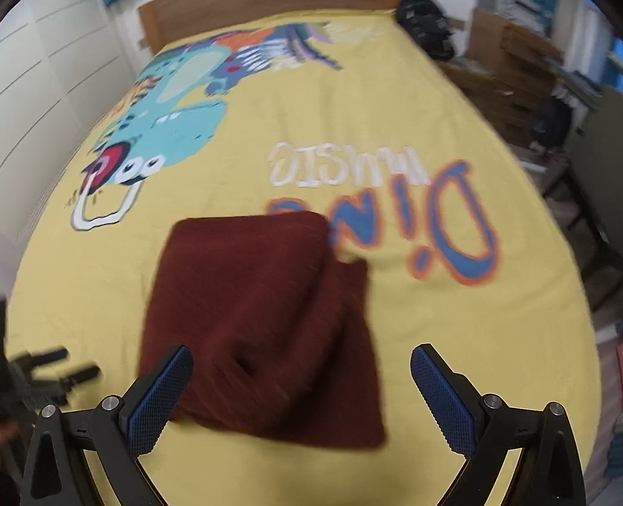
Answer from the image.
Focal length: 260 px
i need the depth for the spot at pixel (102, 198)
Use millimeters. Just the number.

460

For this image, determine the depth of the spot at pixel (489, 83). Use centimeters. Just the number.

99.1

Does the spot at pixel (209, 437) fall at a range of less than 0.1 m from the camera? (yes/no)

no

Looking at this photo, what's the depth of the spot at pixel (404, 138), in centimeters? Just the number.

47.3

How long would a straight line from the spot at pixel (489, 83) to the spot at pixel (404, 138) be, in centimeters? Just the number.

122.2

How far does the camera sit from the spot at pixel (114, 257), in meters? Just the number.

0.367

